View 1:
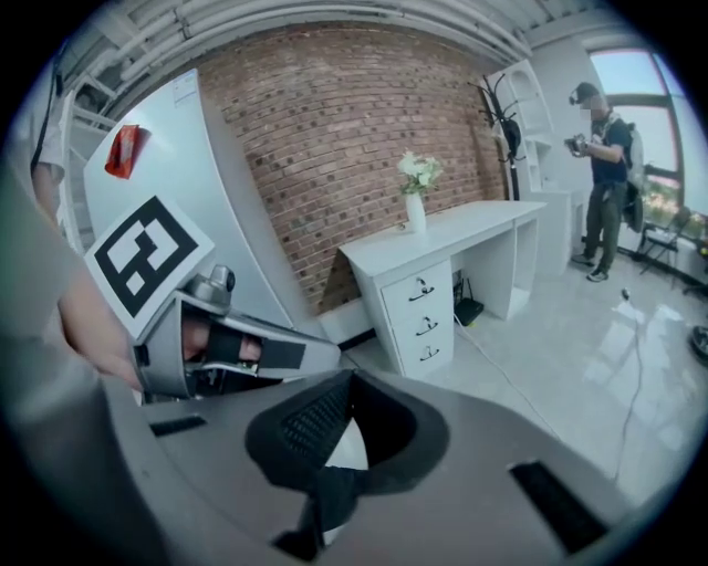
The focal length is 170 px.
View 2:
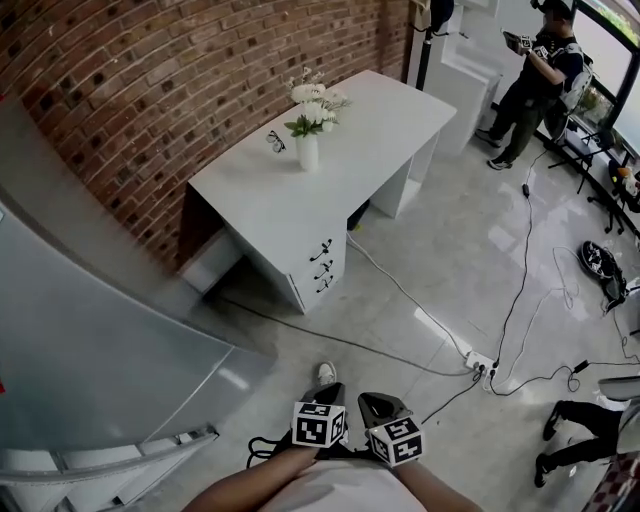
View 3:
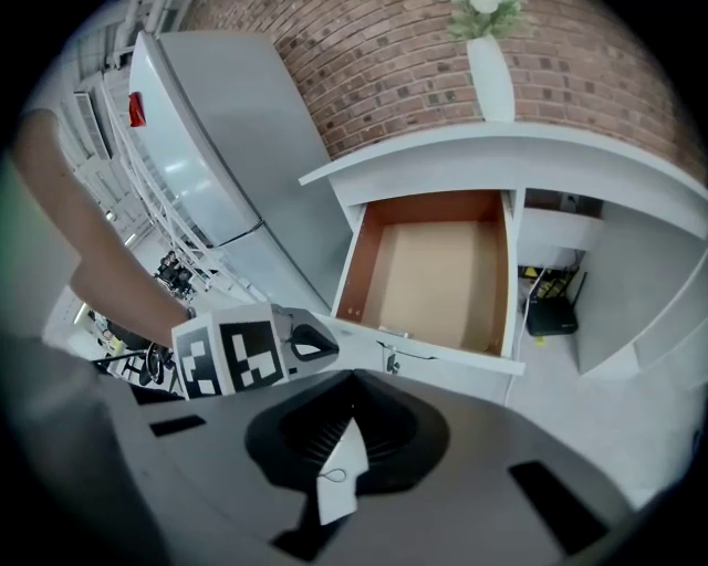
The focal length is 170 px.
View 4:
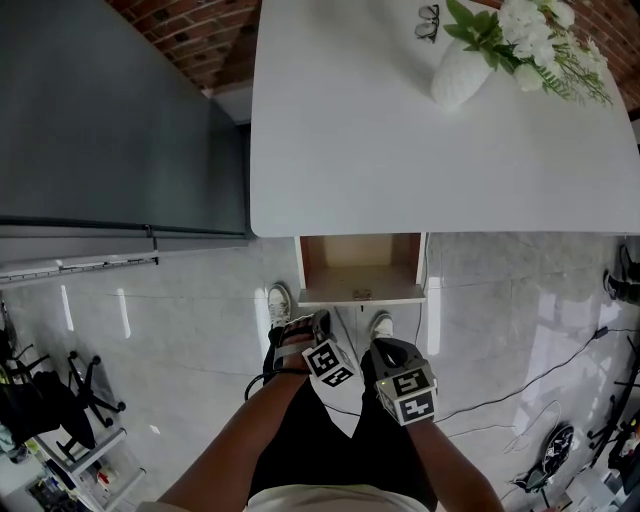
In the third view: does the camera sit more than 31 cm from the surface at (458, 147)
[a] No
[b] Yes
[a]
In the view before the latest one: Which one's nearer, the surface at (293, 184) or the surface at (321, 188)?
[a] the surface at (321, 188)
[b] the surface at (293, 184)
[b]
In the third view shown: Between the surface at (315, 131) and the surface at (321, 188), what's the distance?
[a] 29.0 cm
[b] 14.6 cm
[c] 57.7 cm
[a]
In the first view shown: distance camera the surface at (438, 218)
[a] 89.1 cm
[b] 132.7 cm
[a]
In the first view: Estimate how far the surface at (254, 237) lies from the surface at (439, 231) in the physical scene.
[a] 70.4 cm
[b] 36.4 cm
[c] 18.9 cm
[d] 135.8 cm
[a]
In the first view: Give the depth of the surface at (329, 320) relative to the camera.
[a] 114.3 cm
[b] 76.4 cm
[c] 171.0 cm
[a]
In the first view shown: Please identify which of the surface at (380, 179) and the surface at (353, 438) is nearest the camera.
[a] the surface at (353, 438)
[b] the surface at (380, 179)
[a]
